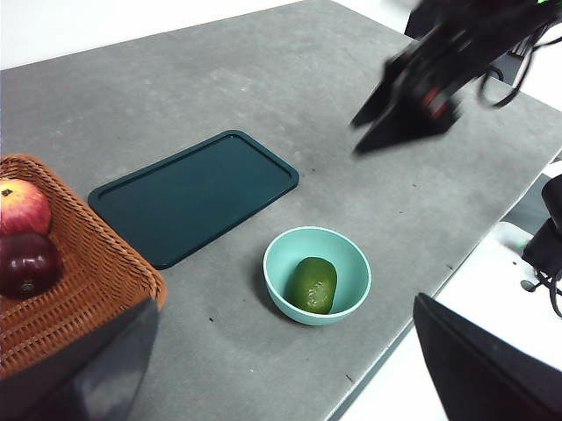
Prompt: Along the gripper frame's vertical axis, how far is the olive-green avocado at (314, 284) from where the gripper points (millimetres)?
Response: It's 153 millimetres down.

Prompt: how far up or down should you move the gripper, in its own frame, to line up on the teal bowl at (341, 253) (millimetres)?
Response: It's 143 millimetres down.

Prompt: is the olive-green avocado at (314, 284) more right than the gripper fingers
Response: yep

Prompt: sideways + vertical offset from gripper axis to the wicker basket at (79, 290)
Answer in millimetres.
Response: Go 222 millimetres left and 158 millimetres down.

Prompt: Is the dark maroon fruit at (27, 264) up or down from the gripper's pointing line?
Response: It's down.

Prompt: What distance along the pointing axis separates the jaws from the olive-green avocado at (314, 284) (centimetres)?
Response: Still 26.9 centimetres.

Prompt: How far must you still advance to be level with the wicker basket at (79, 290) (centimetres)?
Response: The wicker basket at (79, 290): 26.5 centimetres.

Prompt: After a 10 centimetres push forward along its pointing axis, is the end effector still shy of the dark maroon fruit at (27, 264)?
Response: yep

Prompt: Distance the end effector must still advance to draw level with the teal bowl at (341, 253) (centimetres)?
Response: Roughly 32.4 centimetres ahead of the tips.

